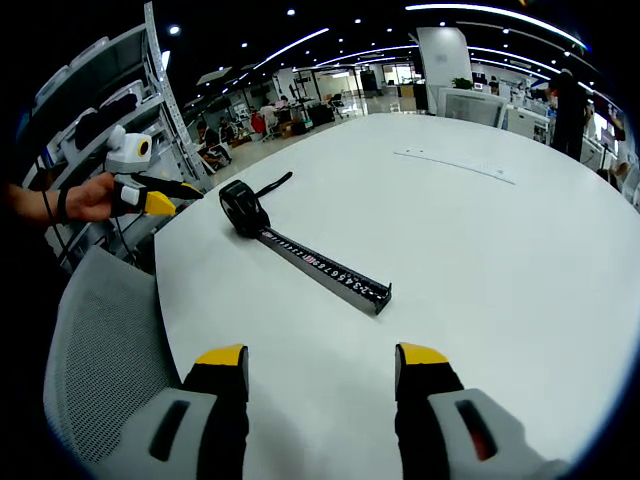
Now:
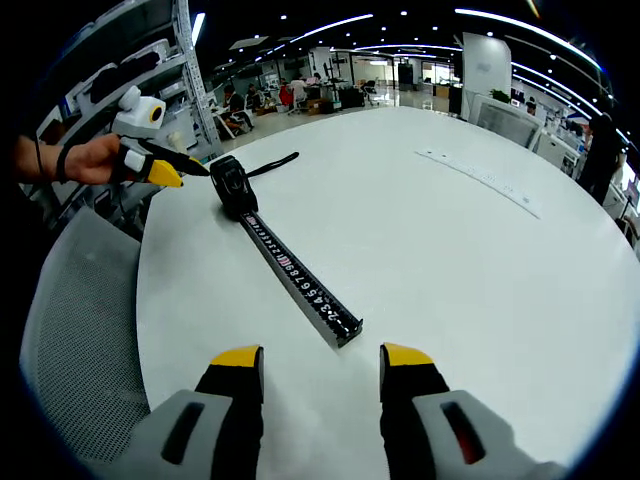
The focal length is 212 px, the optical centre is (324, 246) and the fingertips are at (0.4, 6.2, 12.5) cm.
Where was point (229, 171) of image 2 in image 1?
[240, 193]
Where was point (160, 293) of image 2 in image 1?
[188, 314]
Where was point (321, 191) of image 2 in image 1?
[323, 200]
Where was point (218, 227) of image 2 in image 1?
[234, 246]
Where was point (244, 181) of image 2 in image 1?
[255, 201]
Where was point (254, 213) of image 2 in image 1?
[268, 228]
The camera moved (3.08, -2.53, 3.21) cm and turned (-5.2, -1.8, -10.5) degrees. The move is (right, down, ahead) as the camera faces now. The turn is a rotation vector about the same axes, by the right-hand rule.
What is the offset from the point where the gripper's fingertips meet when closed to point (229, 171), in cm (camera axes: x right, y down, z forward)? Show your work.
In image 1: (240, 193)
Lens distortion: too large to triangulate
Estimated depth ≈ 26.1 cm
Right of the camera ≈ -13.2 cm
Down from the camera ≈ -10.4 cm
Offset = (right, down, depth) - fingertips = (-13.2, -10.4, 26.1) - (0.4, 6.2, 12.5) = (-13.6, -16.6, 13.6) cm
Would the fingertips close on that exact spot? no
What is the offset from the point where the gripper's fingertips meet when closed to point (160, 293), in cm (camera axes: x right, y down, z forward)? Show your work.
In image 1: (188, 314)
Lens distortion: too large to triangulate
Estimated depth ≈ 21.5 cm
Right of the camera ≈ -21.8 cm
Down from the camera ≈ 6.3 cm
Offset = (right, down, depth) - fingertips = (-21.8, 6.3, 21.5) - (0.4, 6.2, 12.5) = (-22.2, 0.1, 9.0) cm
Would the fingertips close on that exact spot? no
